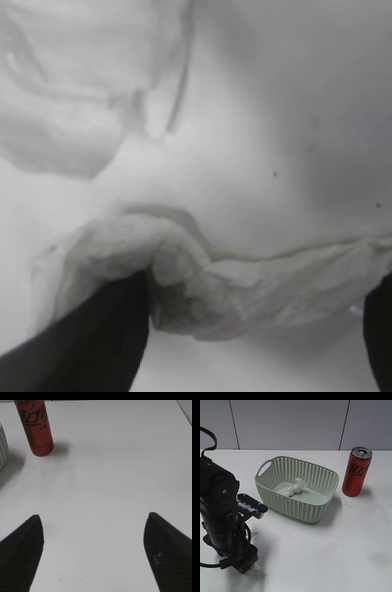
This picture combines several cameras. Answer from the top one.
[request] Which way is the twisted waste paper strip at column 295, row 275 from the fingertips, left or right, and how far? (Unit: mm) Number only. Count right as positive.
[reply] 11
